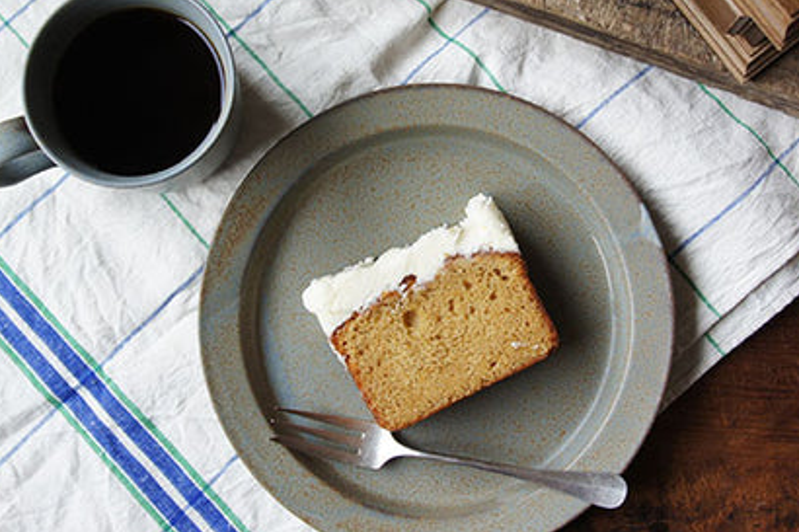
Looking at this photo, what's the depth of the slice of cake at (435, 316)?

Depth: 654 millimeters.

Range to the silver fork at (388, 447)?

It's roughly 653 millimeters from the lens.

What depth does the camera see the point at (117, 266) at?

Roughly 675 millimeters from the viewpoint.

Let me know the depth of the gray ceramic plate at (388, 207).

Roughly 672 millimeters from the viewpoint.

Let me know the depth of the gray ceramic mug at (119, 94).

That's 646 millimeters.

Camera distance of the point at (260, 367)?

667 millimeters, roughly.

What is the depth value of the point at (478, 12)?

The point at (478, 12) sits about 681 millimeters away.

